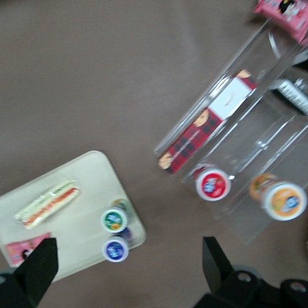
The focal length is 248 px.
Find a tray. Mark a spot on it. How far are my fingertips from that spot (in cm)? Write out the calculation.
Where the fingertips would meet: pixel (132, 239), depth ≈ 15.5 cm
Tray: pixel (77, 186), depth ≈ 62.3 cm
Ahead = object depth - fingertip depth = 62.3 - 15.5 = 46.8 cm
Right of the fingertips ≈ -16.6 cm
Down from the fingertips ≈ 2.7 cm
Total distance = √(ahead² + right² + down²) = √(46.8² + (-16.6)² + 2.7²) = 49.7 cm
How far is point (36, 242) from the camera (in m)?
0.65
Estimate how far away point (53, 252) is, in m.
0.14
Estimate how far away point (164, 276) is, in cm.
63.4
